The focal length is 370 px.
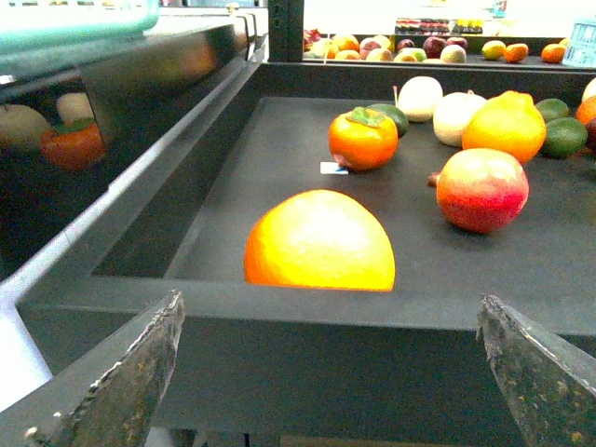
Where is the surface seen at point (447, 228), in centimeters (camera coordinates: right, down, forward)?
(13.9, 0.1, 34.2)

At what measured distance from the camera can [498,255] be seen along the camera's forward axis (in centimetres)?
30.9

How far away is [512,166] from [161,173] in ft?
0.96

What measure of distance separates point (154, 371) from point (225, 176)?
391 millimetres

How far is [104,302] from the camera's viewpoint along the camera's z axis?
0.16m

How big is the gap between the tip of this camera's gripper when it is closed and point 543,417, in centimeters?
5.3

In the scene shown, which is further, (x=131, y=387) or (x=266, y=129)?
(x=266, y=129)

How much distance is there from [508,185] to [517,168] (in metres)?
0.02

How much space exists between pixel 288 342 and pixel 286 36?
0.95m

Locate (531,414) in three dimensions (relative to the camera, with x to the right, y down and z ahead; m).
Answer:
(0.051, 0.041, 0.080)

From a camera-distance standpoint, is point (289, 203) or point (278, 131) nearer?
point (289, 203)

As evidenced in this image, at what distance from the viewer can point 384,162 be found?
0.47m

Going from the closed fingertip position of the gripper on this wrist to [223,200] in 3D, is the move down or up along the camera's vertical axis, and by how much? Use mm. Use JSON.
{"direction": "up", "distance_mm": 50}

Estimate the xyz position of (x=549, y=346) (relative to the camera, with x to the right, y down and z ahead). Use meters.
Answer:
(0.053, 0.025, 0.077)

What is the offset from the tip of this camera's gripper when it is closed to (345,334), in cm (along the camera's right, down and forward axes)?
(1.1, 2.4, 5.4)

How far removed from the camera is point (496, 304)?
3.67 inches

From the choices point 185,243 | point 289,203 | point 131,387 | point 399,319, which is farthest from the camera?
point 185,243

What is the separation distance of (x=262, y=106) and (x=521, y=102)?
0.46 m

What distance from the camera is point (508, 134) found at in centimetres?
44.1

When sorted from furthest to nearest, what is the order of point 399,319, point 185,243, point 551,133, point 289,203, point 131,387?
point 551,133, point 185,243, point 289,203, point 399,319, point 131,387

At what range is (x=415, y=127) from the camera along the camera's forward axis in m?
0.64

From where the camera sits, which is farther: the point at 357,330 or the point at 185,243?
the point at 185,243

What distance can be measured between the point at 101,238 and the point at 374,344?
150 millimetres

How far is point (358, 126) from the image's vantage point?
446mm

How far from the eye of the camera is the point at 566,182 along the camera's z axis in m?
0.45

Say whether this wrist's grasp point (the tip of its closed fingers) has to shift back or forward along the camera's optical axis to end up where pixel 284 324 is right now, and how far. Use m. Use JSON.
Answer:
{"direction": "forward", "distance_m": 0.053}

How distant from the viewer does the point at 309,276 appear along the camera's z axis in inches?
7.50
